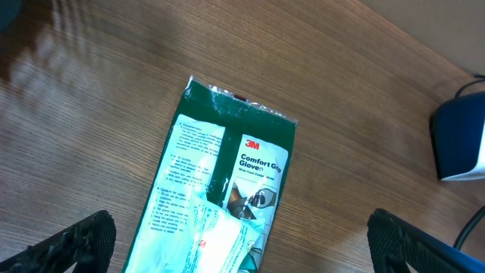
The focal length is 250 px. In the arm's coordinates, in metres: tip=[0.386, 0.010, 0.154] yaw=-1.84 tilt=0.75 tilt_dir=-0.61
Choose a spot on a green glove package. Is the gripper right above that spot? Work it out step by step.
Green glove package: at (213, 201)
Going straight down, the gripper lands at: (197, 209)
Error right in the image ≈ 0.015 m
Error up in the image ≈ 0.007 m
Image right, in the arm's axes = (cos(yaw), sin(yaw)) = (cos(-1.84), sin(-1.84)) = (-0.266, -0.964)
Image up, in the arm's axes = (-sin(yaw), cos(yaw)) = (0.964, -0.266)
Move = error right · image right + error up · image up = 0.015 · (-0.266, -0.964) + 0.007 · (0.964, -0.266) = (0.003, -0.016) m
Target = tip + move = (0.386, 0.010) + (0.003, -0.016) = (0.389, -0.006) m
Distance to move = √(0.003² + (-0.016)²) = 0.016 m
Lined up (within 0.02 m)? 0.016 < 0.02, so yes
